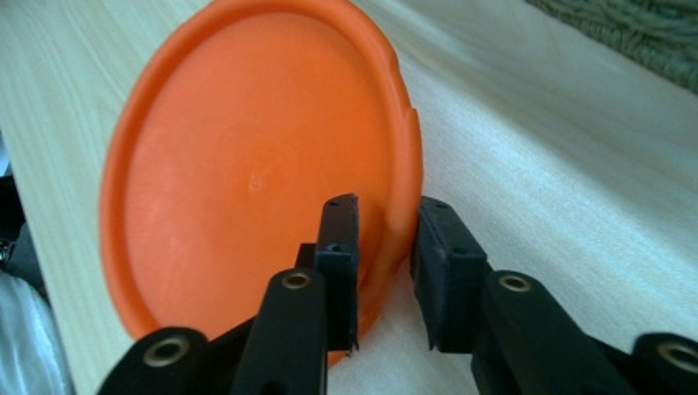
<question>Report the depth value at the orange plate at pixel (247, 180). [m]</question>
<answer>0.138m</answer>
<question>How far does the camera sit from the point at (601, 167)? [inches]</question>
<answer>4.5in</answer>
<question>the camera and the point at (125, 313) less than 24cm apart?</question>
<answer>yes</answer>
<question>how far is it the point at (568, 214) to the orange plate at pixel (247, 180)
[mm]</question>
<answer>112mm</answer>
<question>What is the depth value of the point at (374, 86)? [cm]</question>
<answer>11.1cm</answer>
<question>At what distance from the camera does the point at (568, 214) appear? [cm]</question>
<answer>11.3cm</answer>
